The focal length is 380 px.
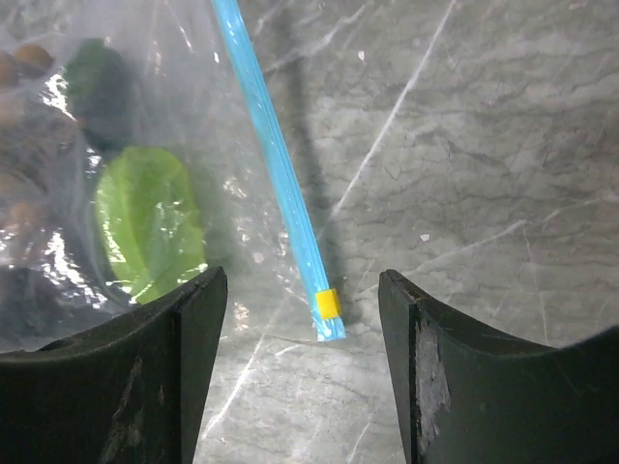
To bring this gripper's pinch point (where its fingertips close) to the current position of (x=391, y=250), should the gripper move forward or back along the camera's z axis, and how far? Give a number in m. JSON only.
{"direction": "forward", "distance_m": 0.051}

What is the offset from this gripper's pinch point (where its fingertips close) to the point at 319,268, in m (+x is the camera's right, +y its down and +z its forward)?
(0.005, 0.003, 0.048)

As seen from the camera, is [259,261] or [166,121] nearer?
[259,261]

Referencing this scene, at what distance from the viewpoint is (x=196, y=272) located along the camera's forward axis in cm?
21.6

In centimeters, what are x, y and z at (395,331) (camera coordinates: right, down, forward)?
(2.5, 3.2, 12.0)

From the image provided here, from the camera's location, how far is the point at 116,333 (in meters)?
0.082

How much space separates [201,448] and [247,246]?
13.1 cm

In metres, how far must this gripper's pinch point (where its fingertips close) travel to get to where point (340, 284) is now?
0.064

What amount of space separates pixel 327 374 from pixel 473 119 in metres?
0.155

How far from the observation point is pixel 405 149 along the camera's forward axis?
20.1 cm

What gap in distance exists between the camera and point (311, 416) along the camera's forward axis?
0.695 feet

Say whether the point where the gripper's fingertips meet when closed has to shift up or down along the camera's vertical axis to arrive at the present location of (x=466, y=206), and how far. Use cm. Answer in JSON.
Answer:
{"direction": "up", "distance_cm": 2.8}

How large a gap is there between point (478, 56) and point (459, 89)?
0.018 m

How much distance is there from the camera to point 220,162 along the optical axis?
0.802ft

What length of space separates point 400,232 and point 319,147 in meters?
0.068

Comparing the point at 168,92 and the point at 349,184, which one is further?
the point at 168,92

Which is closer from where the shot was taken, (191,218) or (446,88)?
(446,88)

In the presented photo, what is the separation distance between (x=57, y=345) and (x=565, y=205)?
195 mm

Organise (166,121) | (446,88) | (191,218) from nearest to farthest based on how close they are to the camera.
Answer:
1. (446,88)
2. (191,218)
3. (166,121)

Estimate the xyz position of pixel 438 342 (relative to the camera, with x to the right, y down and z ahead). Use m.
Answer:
(0.026, 0.024, 0.080)

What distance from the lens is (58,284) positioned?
218 millimetres

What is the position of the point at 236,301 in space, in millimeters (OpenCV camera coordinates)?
(-49, 44, 234)

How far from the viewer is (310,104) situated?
0.223 metres

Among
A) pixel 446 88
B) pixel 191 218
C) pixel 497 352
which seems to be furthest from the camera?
pixel 191 218

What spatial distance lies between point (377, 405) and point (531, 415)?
16.0 centimetres

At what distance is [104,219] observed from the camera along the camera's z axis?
205 mm

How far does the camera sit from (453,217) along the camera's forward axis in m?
0.190
